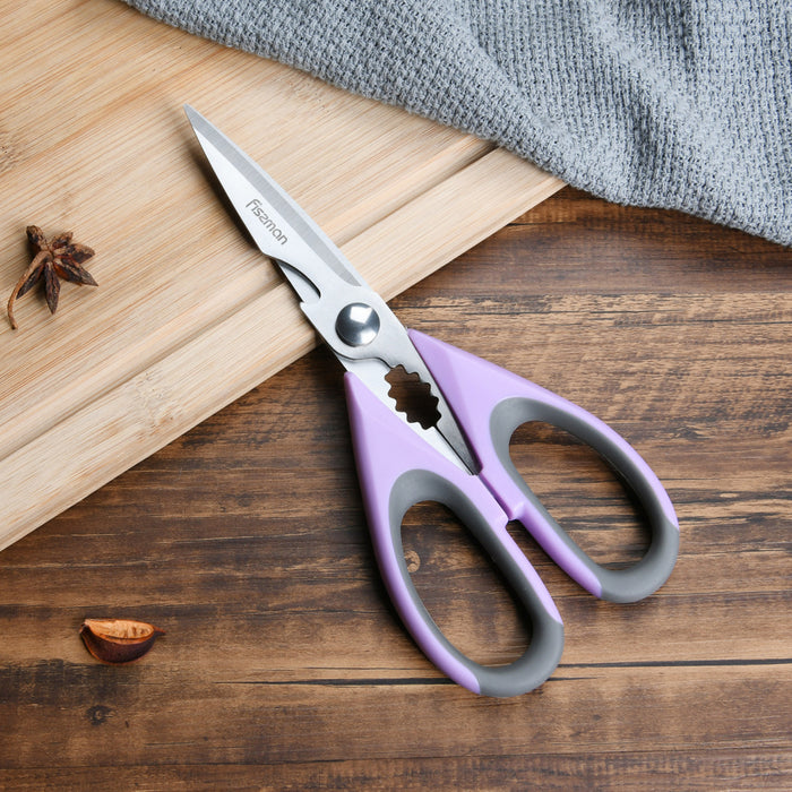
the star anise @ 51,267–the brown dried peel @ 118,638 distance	11.6 centimeters
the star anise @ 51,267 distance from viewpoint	36.3 centimeters
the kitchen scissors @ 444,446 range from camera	36.0 centimeters
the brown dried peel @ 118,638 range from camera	35.8 centimeters
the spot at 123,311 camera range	36.9 centimeters
